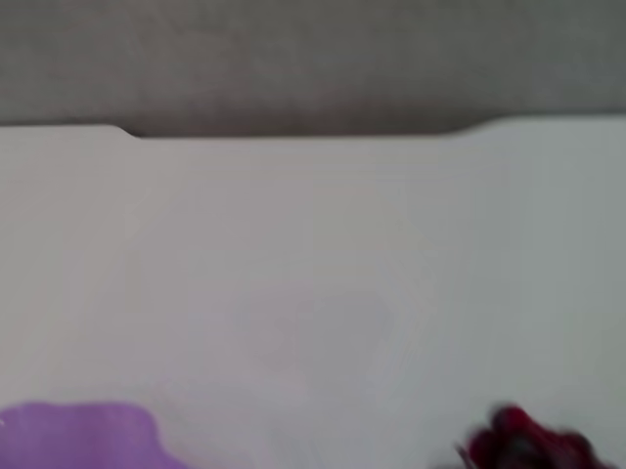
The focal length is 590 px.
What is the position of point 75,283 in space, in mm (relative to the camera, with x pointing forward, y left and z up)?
(469, 191, -38)

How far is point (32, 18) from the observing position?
59.1 centimetres

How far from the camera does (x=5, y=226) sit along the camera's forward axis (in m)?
0.55

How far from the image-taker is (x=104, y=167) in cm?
59.0

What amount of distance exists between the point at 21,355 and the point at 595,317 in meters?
0.38

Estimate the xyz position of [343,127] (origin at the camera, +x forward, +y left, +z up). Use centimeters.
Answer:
(58.4, -2.4, 10.7)

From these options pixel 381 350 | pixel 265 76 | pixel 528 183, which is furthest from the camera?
pixel 265 76

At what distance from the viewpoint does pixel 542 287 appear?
369 mm

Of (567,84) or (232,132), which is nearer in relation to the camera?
(567,84)

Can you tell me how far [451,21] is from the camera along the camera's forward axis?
0.47 meters

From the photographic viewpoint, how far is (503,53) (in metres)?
0.48

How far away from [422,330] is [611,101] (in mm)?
271

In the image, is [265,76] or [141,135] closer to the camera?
[265,76]

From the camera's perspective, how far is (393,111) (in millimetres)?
554

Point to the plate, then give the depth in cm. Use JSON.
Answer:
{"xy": [78, 438], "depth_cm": 35.8}

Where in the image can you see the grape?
[528,448]

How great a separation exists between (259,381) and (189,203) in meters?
0.21

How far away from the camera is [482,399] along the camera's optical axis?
32.1 centimetres

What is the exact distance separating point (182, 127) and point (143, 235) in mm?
189
